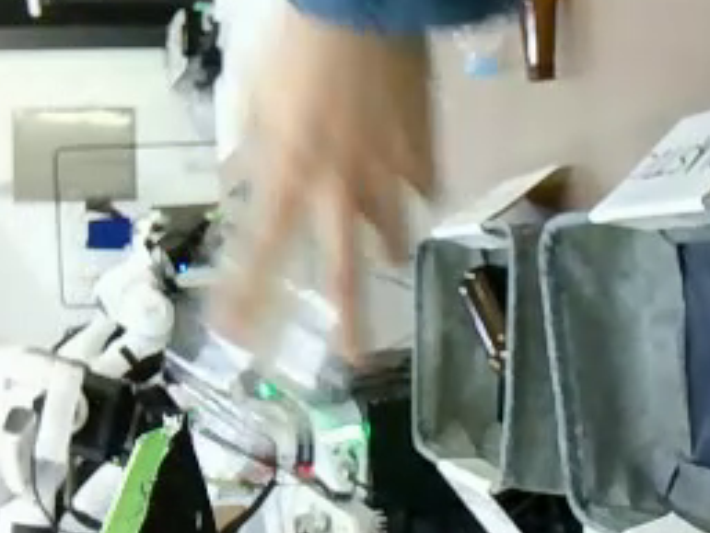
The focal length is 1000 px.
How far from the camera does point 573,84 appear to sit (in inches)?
33.17

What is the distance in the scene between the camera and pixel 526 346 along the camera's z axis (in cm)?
75.3

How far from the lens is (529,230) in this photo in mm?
730

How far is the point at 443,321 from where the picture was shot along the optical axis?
1038 mm

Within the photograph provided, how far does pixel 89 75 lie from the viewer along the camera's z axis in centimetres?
593.9

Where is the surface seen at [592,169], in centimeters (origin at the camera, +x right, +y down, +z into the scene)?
(19.7, -8.0, 81.3)

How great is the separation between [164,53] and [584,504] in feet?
18.957

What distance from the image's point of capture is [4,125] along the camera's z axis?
5.706 m

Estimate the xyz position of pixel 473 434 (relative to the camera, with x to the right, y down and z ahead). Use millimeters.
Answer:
(122, 176, 1030)

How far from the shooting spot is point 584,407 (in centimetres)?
72.1

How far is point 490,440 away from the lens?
1000mm

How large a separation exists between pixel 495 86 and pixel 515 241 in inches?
12.07

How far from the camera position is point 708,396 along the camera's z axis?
66.0 cm

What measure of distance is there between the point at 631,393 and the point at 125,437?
16.18 inches

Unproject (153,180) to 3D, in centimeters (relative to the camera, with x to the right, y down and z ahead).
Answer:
(-123.3, -51.1, 602.6)
